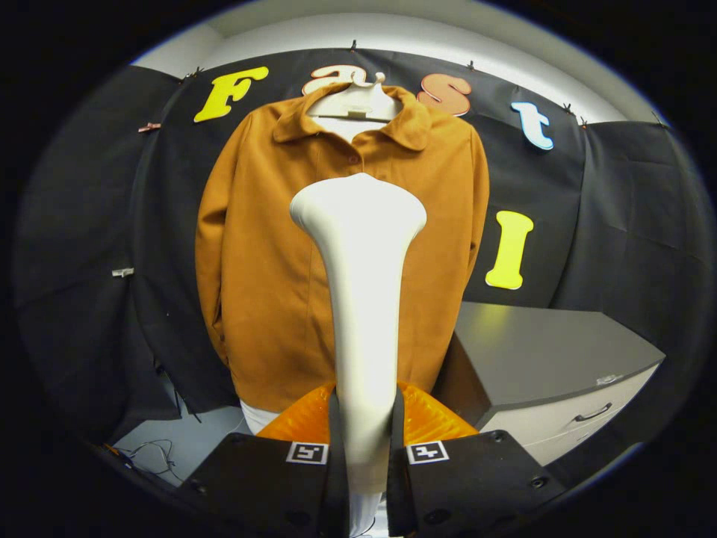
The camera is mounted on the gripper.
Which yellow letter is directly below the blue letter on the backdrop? The yellow letter "l"
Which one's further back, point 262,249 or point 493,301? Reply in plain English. I'd go with point 493,301.
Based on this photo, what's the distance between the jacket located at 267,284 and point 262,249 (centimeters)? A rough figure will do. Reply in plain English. Straight line: 6 cm.
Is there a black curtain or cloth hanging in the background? Yes, black cloth hangs across the background.
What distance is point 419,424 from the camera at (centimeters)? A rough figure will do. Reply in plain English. It's roughly 8 cm from the lens.
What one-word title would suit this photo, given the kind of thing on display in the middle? Clothing
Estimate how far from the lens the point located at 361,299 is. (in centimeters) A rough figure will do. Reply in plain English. I'd estimate 12 cm.
